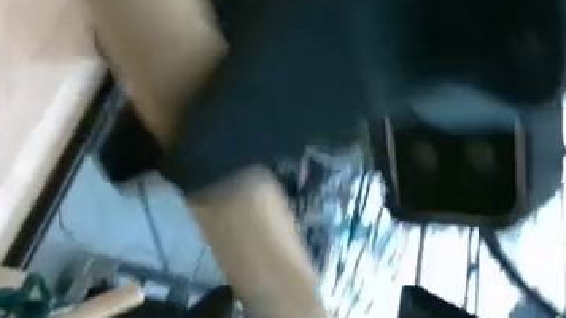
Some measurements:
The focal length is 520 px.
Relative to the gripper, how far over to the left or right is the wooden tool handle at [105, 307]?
About 0.13 metres left, I think.
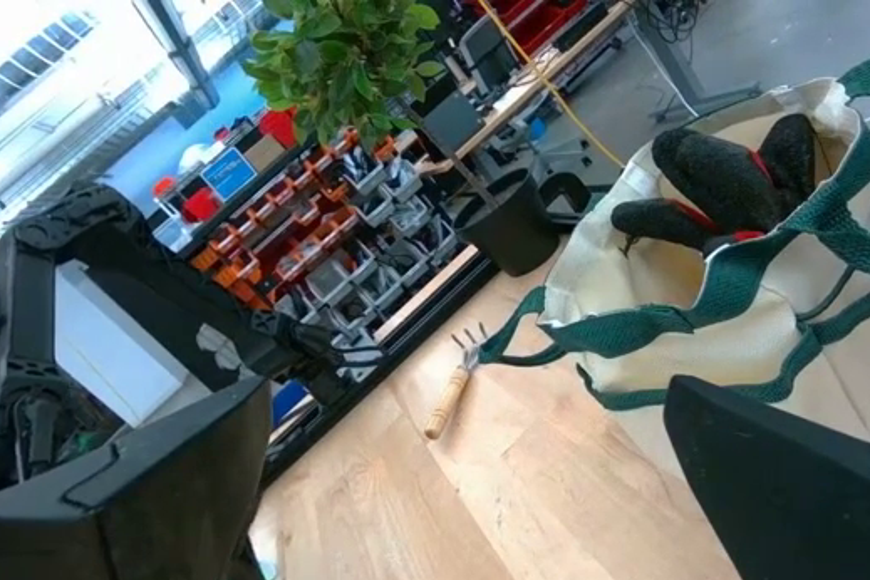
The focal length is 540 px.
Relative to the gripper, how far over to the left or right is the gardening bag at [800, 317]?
About 0.13 metres right, I think.
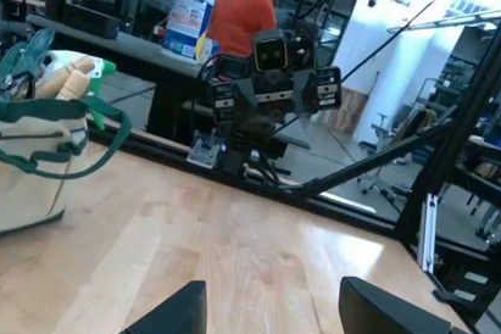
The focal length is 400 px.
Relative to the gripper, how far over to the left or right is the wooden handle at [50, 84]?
About 0.18 metres left, I think.
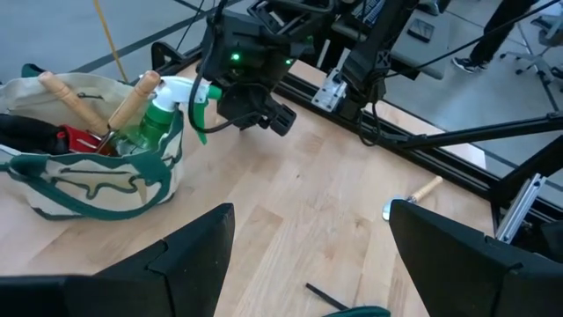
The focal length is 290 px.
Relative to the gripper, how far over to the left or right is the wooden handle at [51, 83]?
About 0.27 metres left, I think.
